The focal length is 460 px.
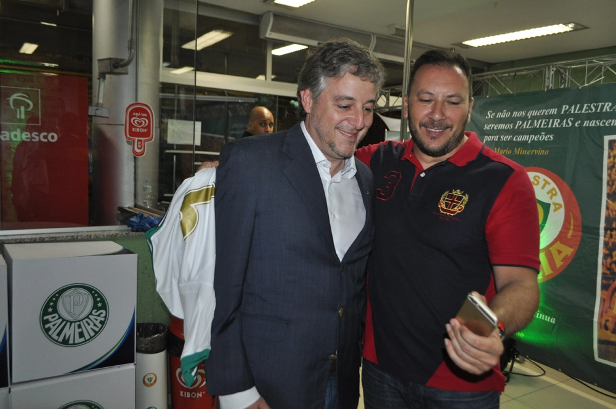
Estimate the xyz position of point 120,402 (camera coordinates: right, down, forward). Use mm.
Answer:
(-811, 857, 1981)

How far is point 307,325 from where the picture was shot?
134 centimetres

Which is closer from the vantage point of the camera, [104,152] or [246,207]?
[246,207]

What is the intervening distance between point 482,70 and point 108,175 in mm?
9705

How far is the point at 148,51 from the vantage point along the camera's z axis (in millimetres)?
3764

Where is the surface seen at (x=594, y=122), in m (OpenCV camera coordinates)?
(2.25, -0.64, 3.60)

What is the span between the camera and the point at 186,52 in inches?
154

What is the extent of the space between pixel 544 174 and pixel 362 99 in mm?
3155

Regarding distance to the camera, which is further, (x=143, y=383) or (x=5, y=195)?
(x=5, y=195)

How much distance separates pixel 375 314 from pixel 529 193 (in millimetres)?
645

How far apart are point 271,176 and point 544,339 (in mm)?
3675

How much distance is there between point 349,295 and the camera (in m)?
1.42

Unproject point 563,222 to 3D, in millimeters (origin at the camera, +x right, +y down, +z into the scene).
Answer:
(2116, 145, 3787)

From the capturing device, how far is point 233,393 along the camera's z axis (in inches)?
49.4

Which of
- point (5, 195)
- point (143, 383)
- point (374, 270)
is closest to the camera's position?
point (374, 270)

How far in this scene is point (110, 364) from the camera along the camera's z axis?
77.9 inches

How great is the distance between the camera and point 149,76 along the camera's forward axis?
377cm

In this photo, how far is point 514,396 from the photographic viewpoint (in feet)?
11.9

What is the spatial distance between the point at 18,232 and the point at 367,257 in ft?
6.10

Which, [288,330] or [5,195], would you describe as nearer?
[288,330]

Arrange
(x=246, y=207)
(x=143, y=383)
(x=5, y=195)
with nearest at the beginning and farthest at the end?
(x=246, y=207), (x=143, y=383), (x=5, y=195)

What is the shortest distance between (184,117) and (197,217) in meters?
2.79

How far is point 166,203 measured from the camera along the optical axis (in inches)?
148
